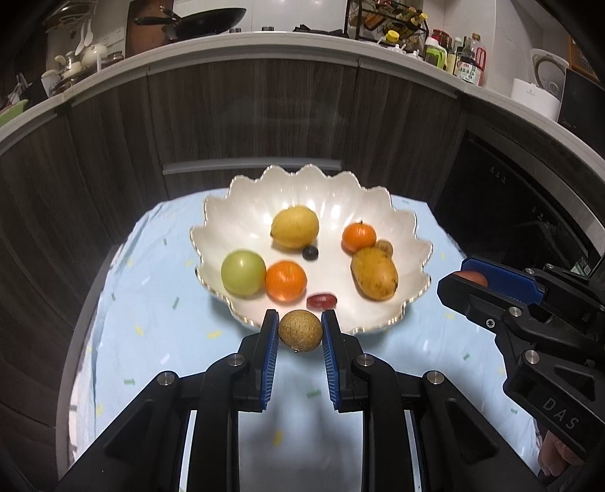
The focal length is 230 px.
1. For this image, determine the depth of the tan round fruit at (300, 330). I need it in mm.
around 106 millimetres
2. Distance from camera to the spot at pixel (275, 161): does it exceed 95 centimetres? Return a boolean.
false
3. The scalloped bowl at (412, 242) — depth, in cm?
around 27.7 centimetres
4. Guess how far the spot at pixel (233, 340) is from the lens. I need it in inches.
around 8.8 inches
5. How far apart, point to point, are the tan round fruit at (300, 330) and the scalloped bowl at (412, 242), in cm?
around 23.1 centimetres
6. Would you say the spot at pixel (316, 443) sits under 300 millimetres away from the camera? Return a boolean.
true
